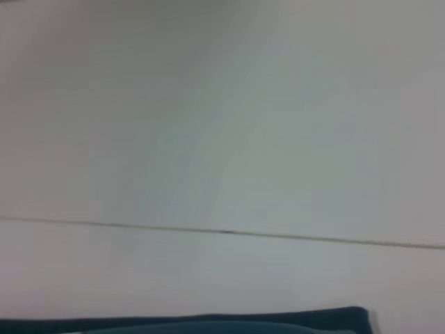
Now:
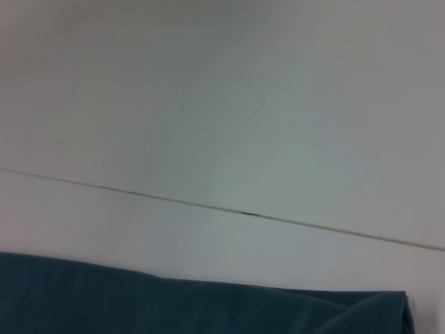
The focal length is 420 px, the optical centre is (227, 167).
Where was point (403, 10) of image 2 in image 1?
[361, 14]
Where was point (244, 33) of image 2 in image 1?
[210, 55]
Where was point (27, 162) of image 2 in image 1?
[8, 207]
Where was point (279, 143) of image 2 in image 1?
[250, 159]
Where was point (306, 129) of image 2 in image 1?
[275, 141]
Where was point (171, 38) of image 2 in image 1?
[140, 67]
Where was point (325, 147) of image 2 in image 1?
[294, 157]
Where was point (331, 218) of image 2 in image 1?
[305, 227]
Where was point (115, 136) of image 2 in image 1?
[91, 170]
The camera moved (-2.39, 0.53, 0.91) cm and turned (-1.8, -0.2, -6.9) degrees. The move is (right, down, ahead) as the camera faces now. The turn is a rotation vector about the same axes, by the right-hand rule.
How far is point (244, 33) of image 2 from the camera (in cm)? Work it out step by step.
In image 1: (210, 55)
Lens distortion: small
Without the rotation = (210, 55) rotated by (1.8, 0.2, 6.9) degrees = (226, 40)
Parallax in x = 226 − 244 = -18 px
Pixels from centre = 226 − 227 = -1 px
Depth = (focal length × move right − pixels from centre × move ahead) ÷ parallax = (420 × (-2.39) − (-1) × 0.91) ÷ (-18) = (-1003.8 − (-0.91)) ÷ (-18) = -1002.89 ÷ (-18) = 55.7 cm
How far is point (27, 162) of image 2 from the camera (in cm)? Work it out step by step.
In image 1: (8, 207)
Lens distortion: small
Without the rotation = (8, 207) rotated by (1.8, 0.2, 6.9) degrees = (8, 167)
Parallax in x = 8 − 27 = -19 px
Pixels from centre = 8 − 227 = -219 px
Depth = (focal length × move right − pixels from centre × move ahead) ÷ parallax = (420 × (-2.39) − (-219) × 0.91) ÷ (-19) = (-1003.8 − (-199.29)) ÷ (-19) = -804.51 ÷ (-19) = 42.3 cm
